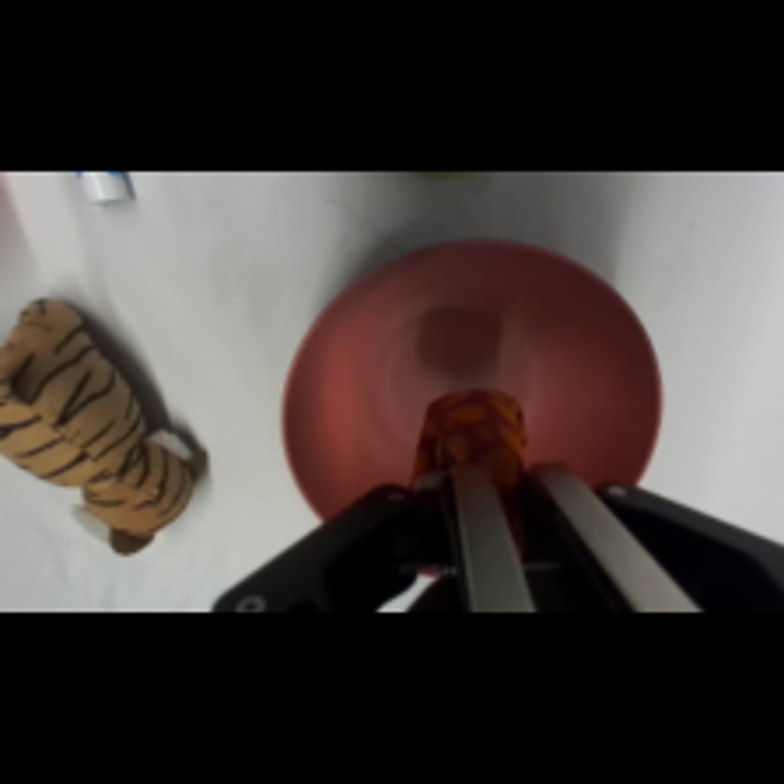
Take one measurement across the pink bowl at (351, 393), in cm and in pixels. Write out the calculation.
Physical size ≈ 16.0 cm
Edges: (286, 393), (651, 351)
Size in the image = √((651 − 286)² + (393 − 351)²) = 367 px
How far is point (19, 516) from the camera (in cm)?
28.9
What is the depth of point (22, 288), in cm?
23.1
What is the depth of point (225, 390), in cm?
25.1
